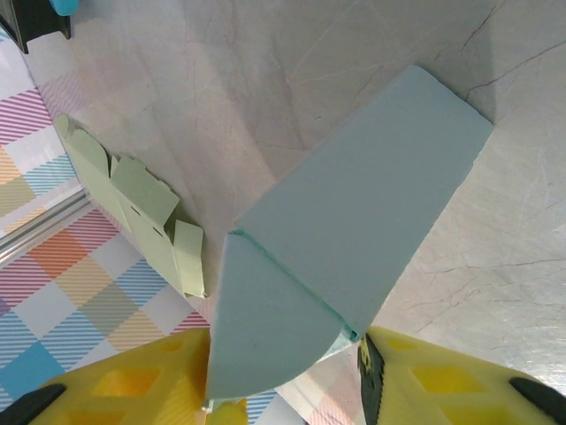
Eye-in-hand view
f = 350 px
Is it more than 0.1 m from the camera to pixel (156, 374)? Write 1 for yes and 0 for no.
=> 0
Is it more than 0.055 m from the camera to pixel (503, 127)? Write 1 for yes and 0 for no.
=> 1
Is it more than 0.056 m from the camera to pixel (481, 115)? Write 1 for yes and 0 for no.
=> 1
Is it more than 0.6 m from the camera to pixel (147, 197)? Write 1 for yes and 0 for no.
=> 0
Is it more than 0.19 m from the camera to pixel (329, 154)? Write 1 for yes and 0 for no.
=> 0
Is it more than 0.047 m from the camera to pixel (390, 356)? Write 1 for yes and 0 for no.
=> 1
